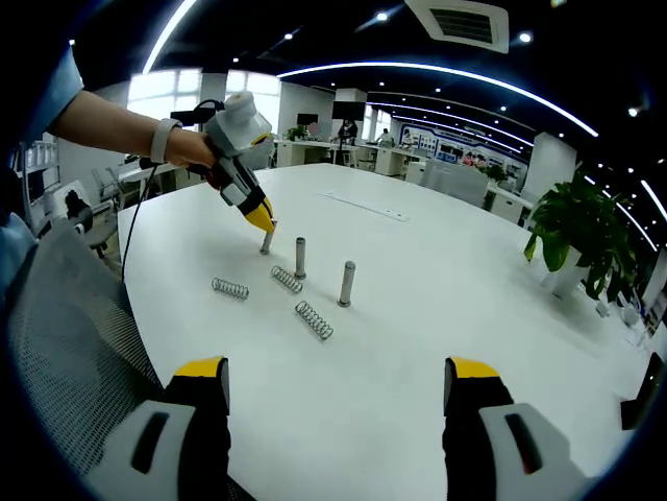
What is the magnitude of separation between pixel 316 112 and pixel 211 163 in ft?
21.401

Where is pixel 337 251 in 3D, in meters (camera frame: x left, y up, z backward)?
(0.001, 0.013, -0.383)

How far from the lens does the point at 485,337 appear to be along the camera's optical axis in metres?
0.233

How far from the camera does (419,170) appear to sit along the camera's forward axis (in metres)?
2.526

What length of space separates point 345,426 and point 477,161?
7076mm

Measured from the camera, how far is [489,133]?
4801mm

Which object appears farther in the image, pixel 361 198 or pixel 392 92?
pixel 392 92

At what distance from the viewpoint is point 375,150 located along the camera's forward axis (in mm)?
5490

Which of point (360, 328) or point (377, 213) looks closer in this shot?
point (360, 328)

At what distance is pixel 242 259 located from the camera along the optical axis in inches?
12.94

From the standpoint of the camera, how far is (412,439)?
13.0 centimetres

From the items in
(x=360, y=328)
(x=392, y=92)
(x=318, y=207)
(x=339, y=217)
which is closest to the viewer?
(x=360, y=328)

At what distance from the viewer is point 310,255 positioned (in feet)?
1.191

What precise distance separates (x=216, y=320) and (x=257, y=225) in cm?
14.8

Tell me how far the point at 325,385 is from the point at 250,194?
252mm

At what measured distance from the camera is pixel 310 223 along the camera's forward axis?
47.1cm

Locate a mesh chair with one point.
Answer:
[73, 344]

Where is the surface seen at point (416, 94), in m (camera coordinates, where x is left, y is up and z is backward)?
(-2.058, 4.274, -4.287)
